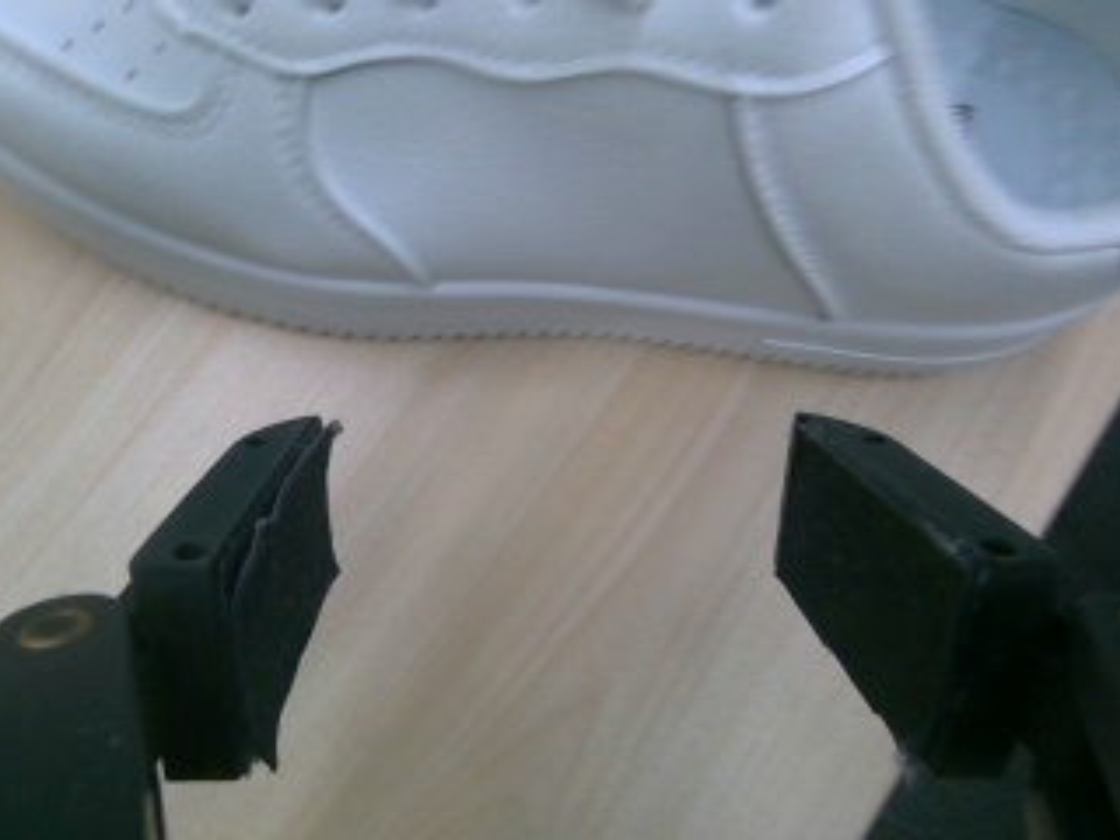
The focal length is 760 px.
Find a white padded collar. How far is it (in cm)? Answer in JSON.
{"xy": [764, 47], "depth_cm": 12.4}
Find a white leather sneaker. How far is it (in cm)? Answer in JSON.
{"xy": [852, 183], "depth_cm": 13.7}
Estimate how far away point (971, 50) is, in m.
0.171
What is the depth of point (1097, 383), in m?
0.199
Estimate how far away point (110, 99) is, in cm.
14.4
